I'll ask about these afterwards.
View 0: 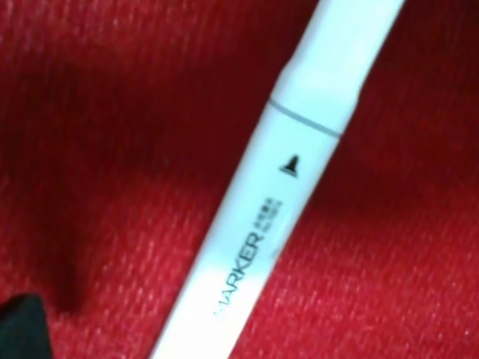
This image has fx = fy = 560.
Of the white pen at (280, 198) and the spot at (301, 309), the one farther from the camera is the spot at (301, 309).
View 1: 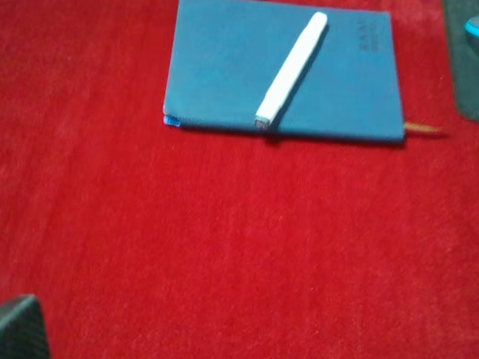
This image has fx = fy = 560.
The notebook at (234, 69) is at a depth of fifty-two centimetres.
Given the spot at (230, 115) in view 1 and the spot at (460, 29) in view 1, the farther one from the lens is the spot at (460, 29) in view 1.
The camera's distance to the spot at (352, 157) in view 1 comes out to forty-nine centimetres.
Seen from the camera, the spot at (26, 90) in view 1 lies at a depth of fifty-one centimetres.
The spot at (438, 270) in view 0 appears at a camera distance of fourteen centimetres.
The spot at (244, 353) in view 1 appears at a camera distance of thirty-nine centimetres.
